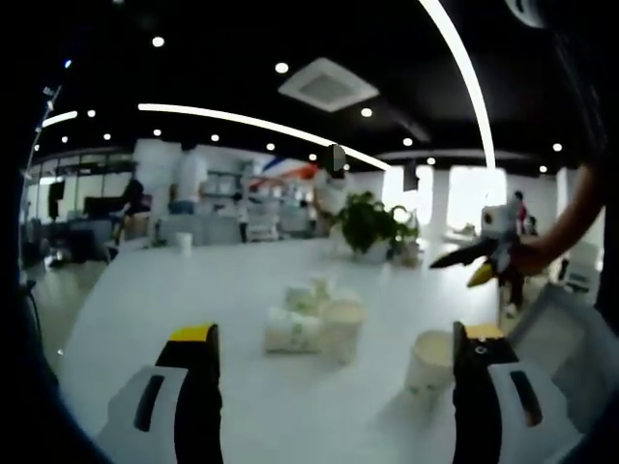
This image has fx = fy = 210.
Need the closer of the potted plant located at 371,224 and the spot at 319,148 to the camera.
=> The potted plant located at 371,224
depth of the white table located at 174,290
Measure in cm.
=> 41.5 centimeters
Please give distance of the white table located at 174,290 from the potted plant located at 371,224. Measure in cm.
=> 73.9 centimeters
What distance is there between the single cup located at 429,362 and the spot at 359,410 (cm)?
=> 10.6 centimeters
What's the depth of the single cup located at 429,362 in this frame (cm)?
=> 15.6 centimeters
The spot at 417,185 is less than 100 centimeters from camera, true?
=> No
